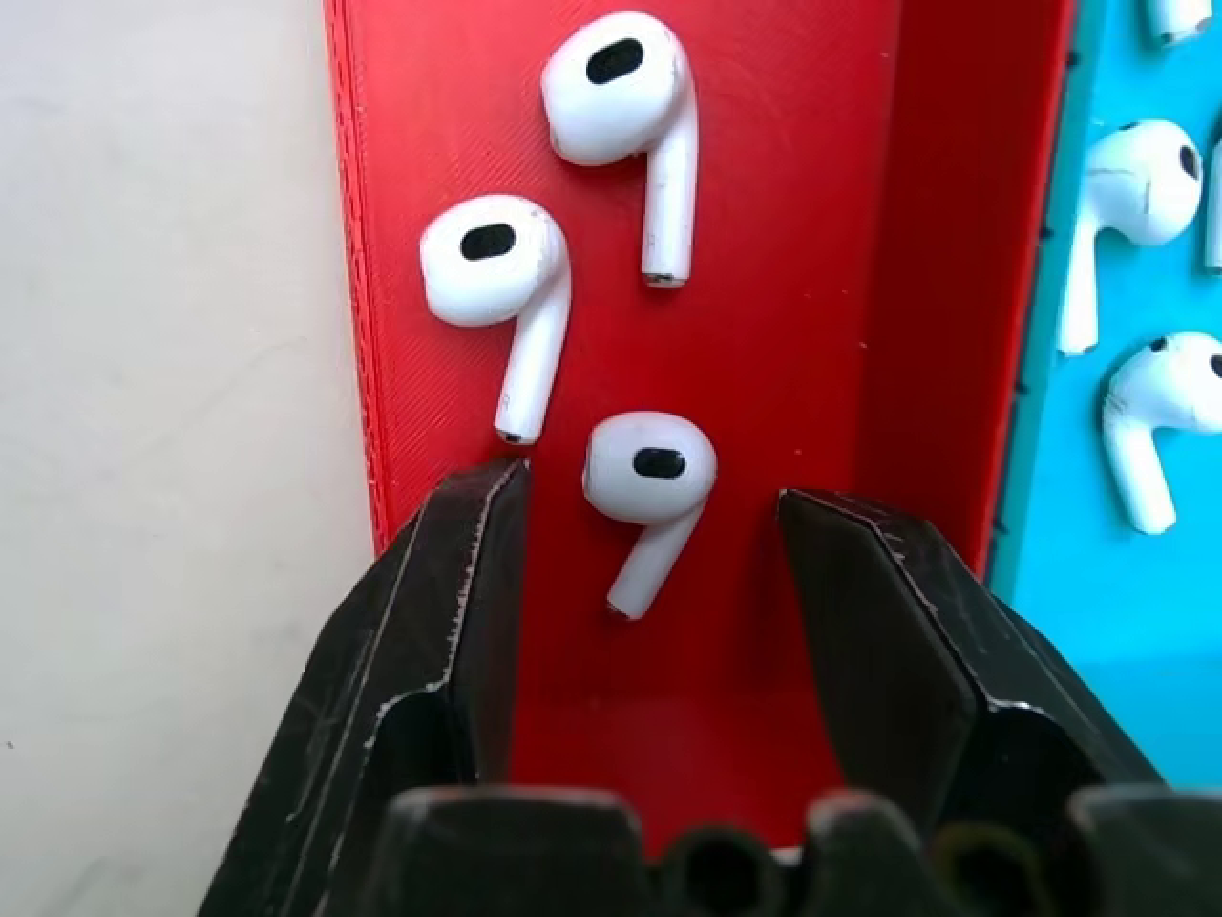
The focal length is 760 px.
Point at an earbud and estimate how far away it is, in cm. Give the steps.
Location: (617, 81)
Edge pixels: (560, 155), (697, 145)
Size in pixels = √((697 − 560)² + (155 − 145)²) = 137 px
Real size ≈ 1.6 cm
Distance from the camera = focal length × real size ÷ size in pixels = 760 × 1.6 ÷ 137 = 8.9 cm
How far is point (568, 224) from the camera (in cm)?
9.5
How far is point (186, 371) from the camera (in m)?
0.098
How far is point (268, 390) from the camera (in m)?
0.100
